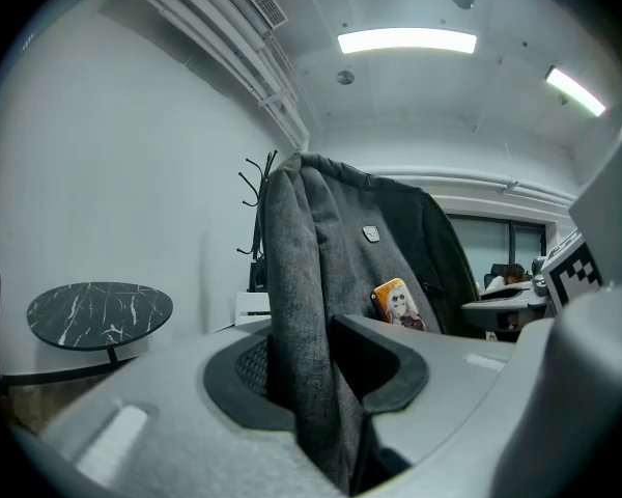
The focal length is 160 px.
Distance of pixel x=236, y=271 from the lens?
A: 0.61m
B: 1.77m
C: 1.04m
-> B
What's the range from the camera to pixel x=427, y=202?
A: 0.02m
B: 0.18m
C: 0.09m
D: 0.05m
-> B
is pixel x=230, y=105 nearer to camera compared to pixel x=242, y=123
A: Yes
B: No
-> A
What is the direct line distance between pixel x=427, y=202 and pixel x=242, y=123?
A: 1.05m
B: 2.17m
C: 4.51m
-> B
